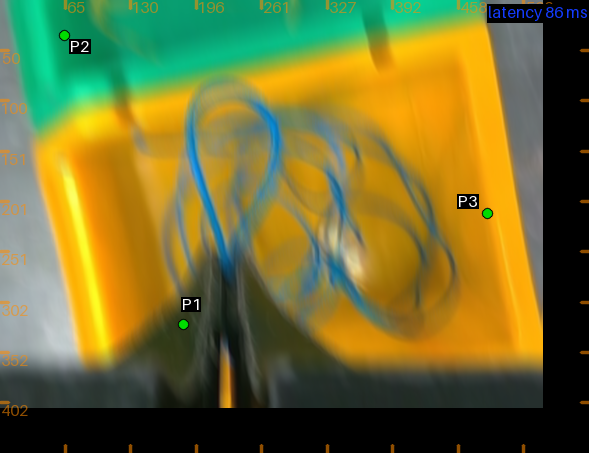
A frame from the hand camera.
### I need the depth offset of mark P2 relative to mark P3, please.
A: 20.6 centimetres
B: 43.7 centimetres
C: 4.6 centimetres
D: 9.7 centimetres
C

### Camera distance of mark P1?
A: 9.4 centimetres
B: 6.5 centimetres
A

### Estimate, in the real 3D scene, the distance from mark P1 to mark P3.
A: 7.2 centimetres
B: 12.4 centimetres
B

